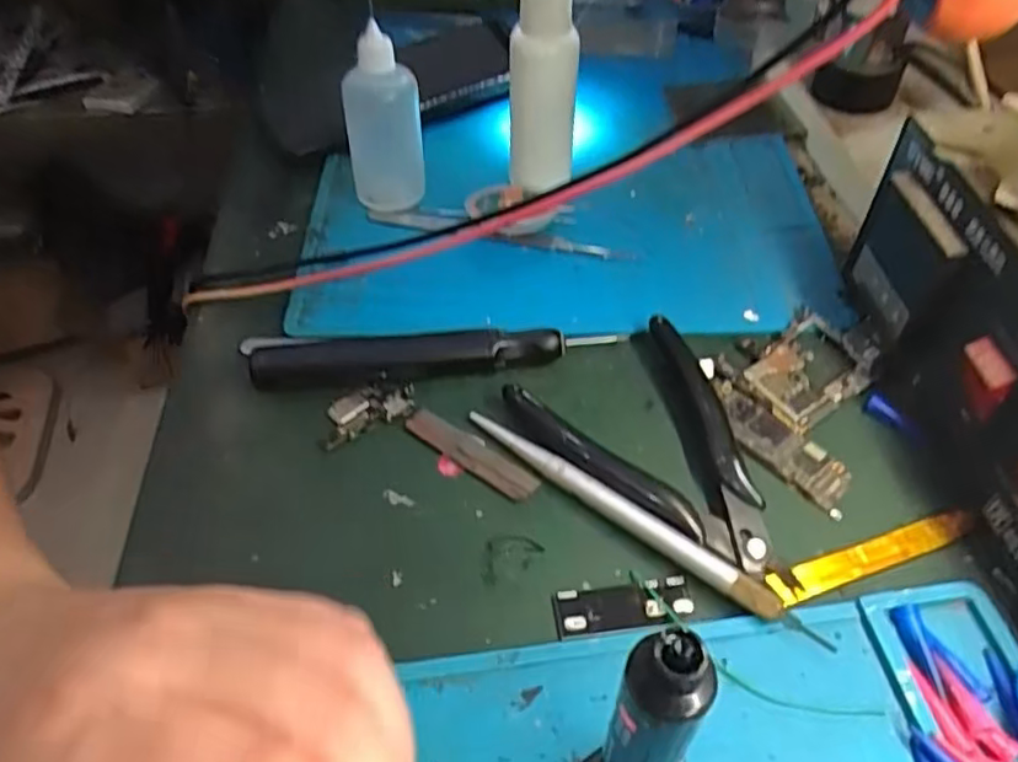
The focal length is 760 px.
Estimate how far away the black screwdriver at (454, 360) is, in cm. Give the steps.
Edges: (243, 355), (622, 339)
Actual span across the view ≈ 15.4 cm
Apparent span = √((622 − 243)² + (355 − 339)²) = 379 px
Distance from the camera = focal length × actual span / apparent span = 760 × 15.4 / 379 = 30.9 cm
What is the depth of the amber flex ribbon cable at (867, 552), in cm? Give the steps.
Edges: (774, 592), (971, 521)
Actual span across the view ≈ 7.0 cm
Apparent span = √((971 − 774)² + (592 − 521)²) = 209 px
Distance from the camera = focal length × actual span / apparent span = 760 × 7.0 / 209 = 25.5 cm
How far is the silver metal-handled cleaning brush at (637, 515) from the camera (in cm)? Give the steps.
Edges: (469, 413), (782, 614)
Actual span across the view ≈ 13.0 cm
Apparent span = √((782 − 469)² + (614 − 413)²) = 372 px
Distance from the camera = focal length × actual span / apparent span = 760 × 13.0 / 372 = 26.6 cm
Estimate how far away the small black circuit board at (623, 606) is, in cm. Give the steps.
Edges: (554, 615), (691, 596)
Actual span across the view ≈ 4.5 cm
Apparent span = √((691 − 554)² + (615 − 596)²) = 138 px
Distance from the camera = focal length × actual span / apparent span = 760 × 4.5 / 138 = 24.8 cm
